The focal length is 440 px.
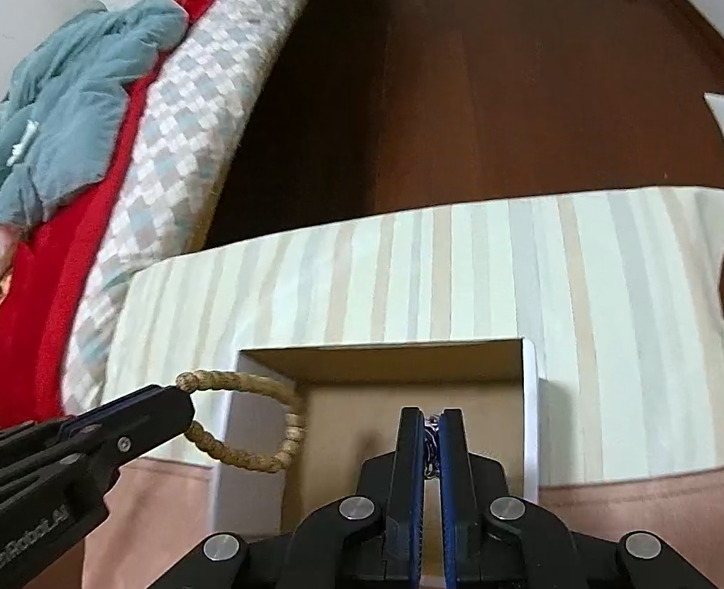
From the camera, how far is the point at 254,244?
39.8 cm

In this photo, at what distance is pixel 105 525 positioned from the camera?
1.087 feet

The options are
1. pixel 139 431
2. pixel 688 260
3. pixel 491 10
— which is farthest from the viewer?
pixel 491 10

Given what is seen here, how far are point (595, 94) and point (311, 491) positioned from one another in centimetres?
102.6

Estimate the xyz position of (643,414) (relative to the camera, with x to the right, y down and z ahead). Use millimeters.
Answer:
(159, 69, 207)

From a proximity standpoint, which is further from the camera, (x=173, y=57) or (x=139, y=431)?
(x=173, y=57)

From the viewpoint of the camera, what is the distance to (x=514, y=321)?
266 millimetres

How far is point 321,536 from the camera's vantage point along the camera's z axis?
0.071 meters

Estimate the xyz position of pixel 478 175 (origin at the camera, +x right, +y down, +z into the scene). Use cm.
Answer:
(24.0, -25.3, 87.9)

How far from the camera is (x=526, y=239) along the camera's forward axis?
0.288m

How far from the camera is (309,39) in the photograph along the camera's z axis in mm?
1499

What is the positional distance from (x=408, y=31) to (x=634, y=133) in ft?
2.778

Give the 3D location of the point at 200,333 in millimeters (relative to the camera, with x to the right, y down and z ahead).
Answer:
(-147, 34, 377)

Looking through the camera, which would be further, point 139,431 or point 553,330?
point 553,330

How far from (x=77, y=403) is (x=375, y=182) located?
0.775 m

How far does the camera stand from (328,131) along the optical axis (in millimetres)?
1144

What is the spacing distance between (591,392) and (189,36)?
0.912 meters

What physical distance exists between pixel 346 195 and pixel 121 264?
621 mm

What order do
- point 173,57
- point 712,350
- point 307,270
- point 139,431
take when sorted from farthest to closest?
point 173,57 → point 307,270 → point 712,350 → point 139,431

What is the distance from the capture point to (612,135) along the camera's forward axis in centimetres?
79.0

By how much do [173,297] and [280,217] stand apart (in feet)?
2.199

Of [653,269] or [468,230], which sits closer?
[653,269]

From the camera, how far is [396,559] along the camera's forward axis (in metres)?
0.068
